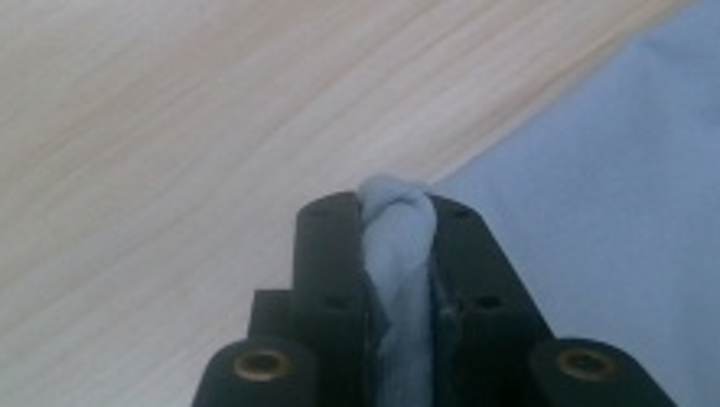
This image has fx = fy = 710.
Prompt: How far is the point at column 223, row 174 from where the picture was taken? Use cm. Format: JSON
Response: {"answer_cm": 24.2}

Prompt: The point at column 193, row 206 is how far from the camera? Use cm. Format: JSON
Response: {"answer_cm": 23.6}

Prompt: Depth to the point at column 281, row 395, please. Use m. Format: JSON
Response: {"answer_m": 0.069}

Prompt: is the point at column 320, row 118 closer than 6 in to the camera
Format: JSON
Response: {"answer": false}

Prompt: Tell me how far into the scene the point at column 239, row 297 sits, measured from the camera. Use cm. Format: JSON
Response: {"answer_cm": 22.5}

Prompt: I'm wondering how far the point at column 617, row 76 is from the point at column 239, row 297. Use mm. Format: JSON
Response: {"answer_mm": 157}

